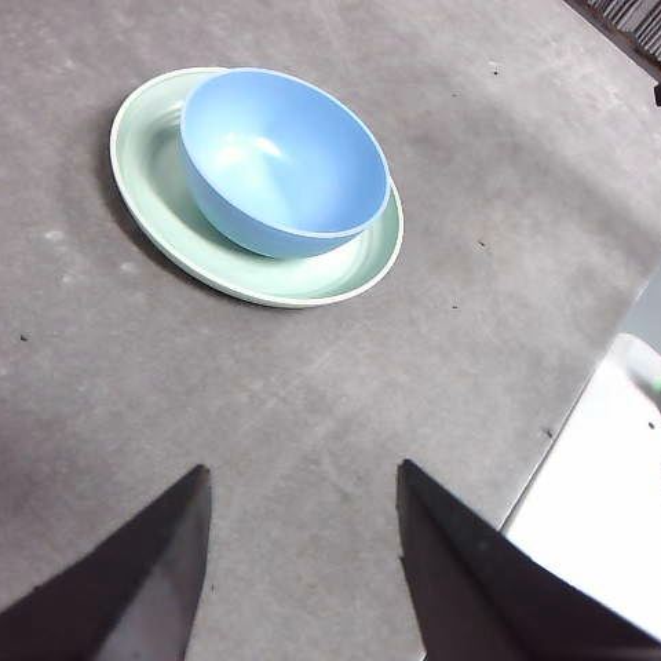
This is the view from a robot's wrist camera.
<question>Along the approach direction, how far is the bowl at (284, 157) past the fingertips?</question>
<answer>36.0 cm</answer>
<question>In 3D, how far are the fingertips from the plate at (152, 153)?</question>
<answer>33.8 cm</answer>
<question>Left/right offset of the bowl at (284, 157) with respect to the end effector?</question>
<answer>1.7 cm to the left</answer>
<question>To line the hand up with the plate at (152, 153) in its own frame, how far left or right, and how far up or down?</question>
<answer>10.2 cm to the left and 3.6 cm up</answer>
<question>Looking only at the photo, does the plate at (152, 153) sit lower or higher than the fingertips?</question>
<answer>higher</answer>
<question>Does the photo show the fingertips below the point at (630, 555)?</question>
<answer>no</answer>
